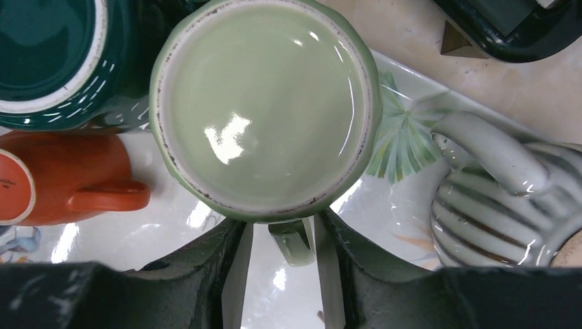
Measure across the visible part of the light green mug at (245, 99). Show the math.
Actual size ≈ 7.5 cm
Edge pixels: (161, 51), (365, 167)
Apparent size = √((365 - 161)² + (167 - 51)²) = 235 px
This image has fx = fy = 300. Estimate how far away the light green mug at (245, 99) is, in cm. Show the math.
Depth = focal length · actual size / apparent size = 300 · 7.5 / 235 = 9.6 cm
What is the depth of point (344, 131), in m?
0.097
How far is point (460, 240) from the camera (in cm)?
14.4
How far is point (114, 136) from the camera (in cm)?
18.5
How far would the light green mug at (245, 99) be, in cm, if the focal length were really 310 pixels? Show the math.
Depth = focal length · actual size / apparent size = 310 · 7.5 / 235 = 9.9 cm
